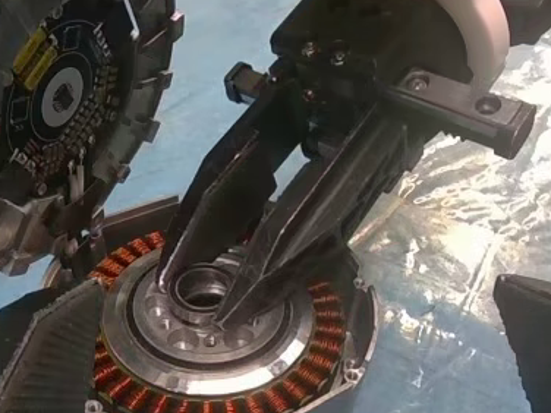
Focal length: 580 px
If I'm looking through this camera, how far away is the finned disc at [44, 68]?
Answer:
13.0 cm
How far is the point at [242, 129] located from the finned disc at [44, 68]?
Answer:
6.2 cm
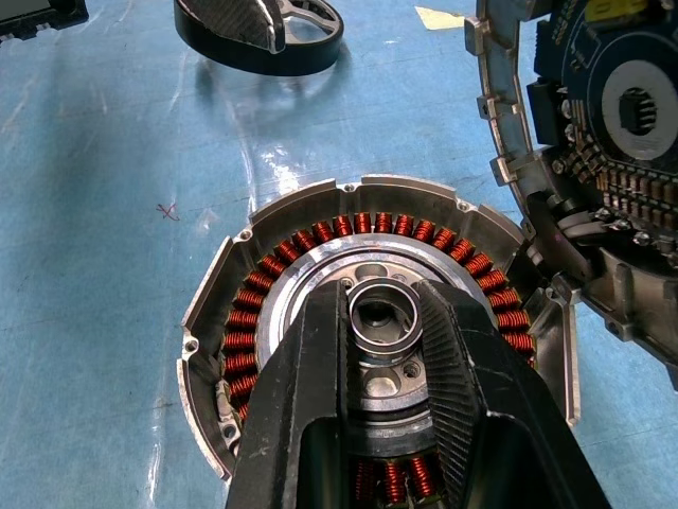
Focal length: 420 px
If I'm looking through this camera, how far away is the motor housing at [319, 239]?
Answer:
12.4 cm
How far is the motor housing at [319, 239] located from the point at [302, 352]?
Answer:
5.8 cm
